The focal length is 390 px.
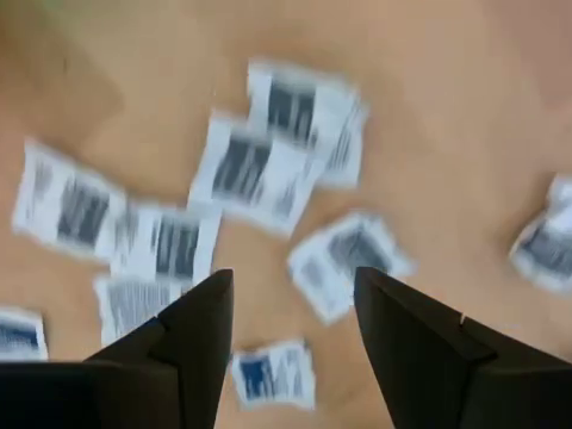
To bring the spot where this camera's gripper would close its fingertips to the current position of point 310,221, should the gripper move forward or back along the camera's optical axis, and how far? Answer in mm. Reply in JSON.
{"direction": "forward", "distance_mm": 86}

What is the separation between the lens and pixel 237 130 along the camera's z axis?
175 mm

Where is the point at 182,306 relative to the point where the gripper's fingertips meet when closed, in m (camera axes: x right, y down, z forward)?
(-0.023, 0.000, -0.032)

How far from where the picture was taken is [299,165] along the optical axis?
181 mm

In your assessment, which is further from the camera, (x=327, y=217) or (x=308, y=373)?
(x=308, y=373)

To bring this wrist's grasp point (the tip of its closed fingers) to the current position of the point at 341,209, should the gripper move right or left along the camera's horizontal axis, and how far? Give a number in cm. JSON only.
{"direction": "right", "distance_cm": 2.5}

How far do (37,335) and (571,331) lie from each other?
0.308 m

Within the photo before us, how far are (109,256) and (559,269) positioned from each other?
233 mm

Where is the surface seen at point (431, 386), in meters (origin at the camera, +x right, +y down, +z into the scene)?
(0.025, 0.030, 0.069)

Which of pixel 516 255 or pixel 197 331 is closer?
pixel 197 331

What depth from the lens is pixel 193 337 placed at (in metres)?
0.065

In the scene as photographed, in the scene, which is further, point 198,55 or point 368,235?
point 368,235

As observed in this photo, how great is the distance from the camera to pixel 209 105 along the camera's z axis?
0.173 metres

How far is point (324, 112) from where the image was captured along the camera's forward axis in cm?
17.3

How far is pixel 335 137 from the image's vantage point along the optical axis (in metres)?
0.176

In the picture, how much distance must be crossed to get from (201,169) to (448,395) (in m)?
0.144

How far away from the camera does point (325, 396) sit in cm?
24.1

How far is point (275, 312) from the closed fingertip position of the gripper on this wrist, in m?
0.113

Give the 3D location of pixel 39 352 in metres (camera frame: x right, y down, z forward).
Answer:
(-0.150, 0.084, 0.221)

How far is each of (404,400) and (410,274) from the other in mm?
136

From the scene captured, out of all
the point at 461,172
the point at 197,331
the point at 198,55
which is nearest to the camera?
the point at 197,331

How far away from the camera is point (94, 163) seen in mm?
180

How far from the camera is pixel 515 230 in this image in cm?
20.2

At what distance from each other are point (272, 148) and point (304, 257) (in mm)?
60

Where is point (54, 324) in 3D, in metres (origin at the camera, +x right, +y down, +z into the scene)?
(-0.137, 0.065, 0.215)

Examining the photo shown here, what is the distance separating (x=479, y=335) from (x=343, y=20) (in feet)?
0.457

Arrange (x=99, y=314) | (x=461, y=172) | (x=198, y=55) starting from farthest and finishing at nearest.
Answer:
(x=99, y=314) → (x=461, y=172) → (x=198, y=55)
